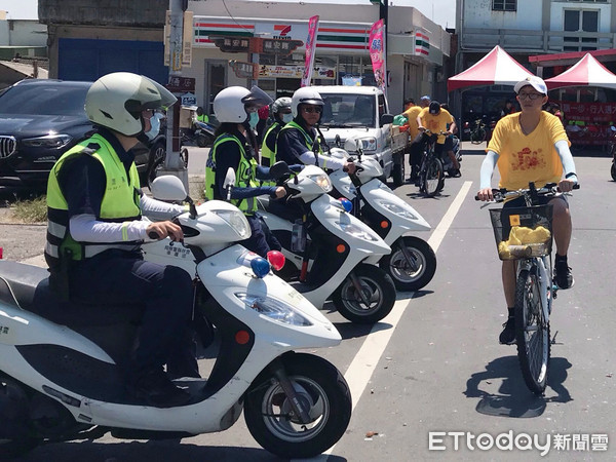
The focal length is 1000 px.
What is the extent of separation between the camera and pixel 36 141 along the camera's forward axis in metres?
14.2

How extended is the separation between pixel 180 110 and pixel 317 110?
6282 millimetres

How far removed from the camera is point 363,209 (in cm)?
908

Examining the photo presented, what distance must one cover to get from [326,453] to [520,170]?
2.73 metres

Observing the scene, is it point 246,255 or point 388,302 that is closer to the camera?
point 246,255

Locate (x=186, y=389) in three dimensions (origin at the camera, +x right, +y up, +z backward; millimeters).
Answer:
(-578, -754, -4758)

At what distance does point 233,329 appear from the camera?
4.66 m

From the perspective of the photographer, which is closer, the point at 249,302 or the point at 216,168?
the point at 249,302

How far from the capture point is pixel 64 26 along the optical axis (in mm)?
39938

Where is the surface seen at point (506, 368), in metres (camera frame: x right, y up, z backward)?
(1.31, -0.90, -6.58)

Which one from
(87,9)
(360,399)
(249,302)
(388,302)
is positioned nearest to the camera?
(249,302)

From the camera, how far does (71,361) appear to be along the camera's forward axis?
4.68 metres

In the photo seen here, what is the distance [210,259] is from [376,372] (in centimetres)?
215

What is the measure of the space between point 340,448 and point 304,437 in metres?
0.40

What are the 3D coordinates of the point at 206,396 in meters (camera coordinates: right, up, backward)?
(-0.47, -0.77, -4.66)

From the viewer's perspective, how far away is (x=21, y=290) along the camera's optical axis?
4.72 meters

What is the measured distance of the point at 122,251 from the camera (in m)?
4.76

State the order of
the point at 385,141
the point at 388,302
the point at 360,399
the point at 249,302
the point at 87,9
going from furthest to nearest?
the point at 87,9 → the point at 385,141 → the point at 388,302 → the point at 360,399 → the point at 249,302

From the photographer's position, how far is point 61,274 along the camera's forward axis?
4613mm

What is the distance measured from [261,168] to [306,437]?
280 cm

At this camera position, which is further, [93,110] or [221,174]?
[221,174]

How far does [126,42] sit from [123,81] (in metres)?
36.2

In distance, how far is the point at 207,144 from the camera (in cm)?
3350
